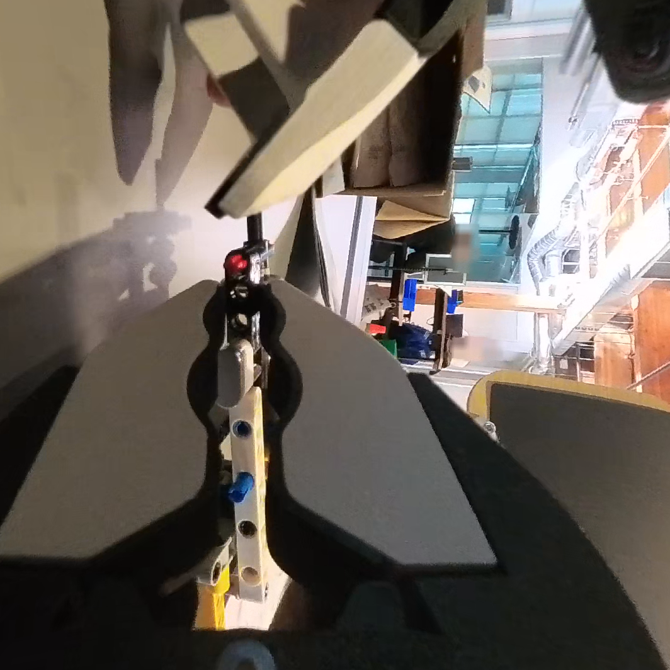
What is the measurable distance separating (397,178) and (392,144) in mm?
30

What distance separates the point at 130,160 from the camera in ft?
0.419

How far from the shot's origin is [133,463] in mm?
72

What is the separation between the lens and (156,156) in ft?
0.462

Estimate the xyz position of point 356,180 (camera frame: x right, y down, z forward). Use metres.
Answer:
(0.013, -0.136, 0.450)

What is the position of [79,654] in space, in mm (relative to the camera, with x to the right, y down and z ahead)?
(-26, 32, 48)

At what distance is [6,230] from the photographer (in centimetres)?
8.8

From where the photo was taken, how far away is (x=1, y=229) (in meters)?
0.087

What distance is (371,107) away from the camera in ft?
0.396

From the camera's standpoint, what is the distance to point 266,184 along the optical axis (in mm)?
124

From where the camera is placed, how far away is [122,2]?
11.7cm

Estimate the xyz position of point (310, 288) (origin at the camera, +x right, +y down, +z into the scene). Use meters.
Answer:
(-0.022, -0.033, 0.357)

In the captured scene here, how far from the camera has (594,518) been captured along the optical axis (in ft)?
1.949

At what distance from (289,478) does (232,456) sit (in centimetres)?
7.7
